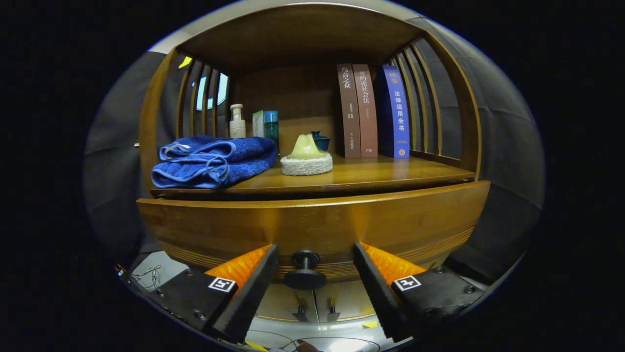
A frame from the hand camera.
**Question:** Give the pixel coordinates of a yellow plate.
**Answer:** Yellow plate not visible

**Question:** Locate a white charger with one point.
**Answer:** Not visible

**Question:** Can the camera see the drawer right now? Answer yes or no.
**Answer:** Yes

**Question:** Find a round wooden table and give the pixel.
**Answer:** No round wooden table in view

